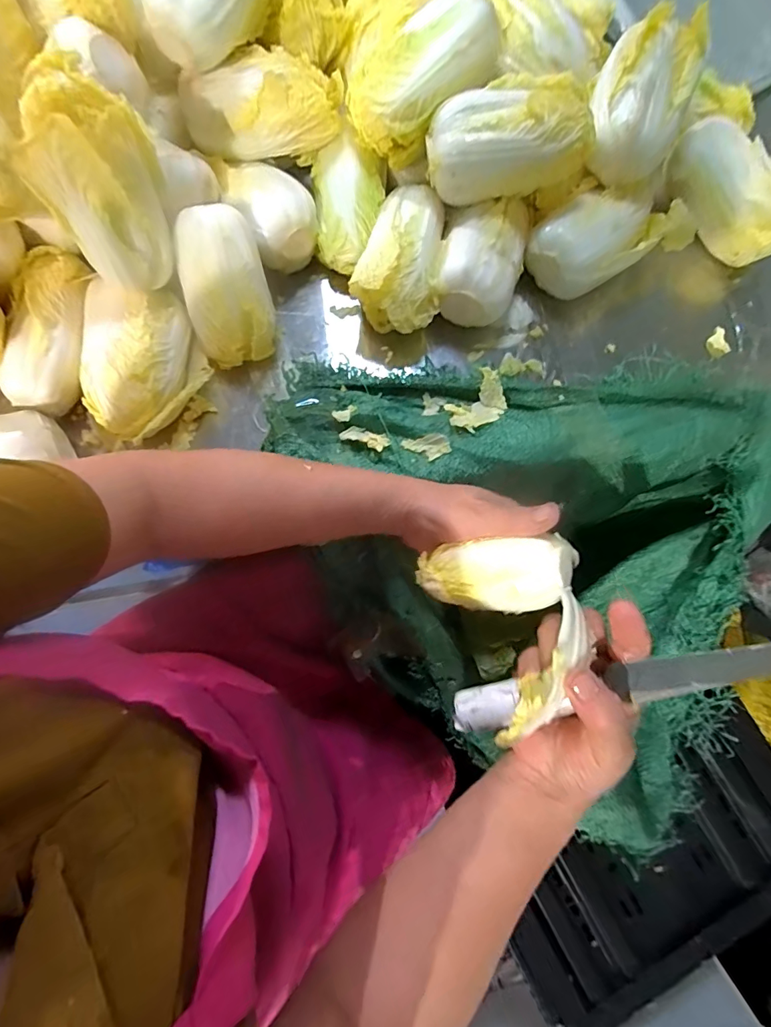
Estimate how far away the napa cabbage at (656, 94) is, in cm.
38.2
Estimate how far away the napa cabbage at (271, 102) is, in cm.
38.7
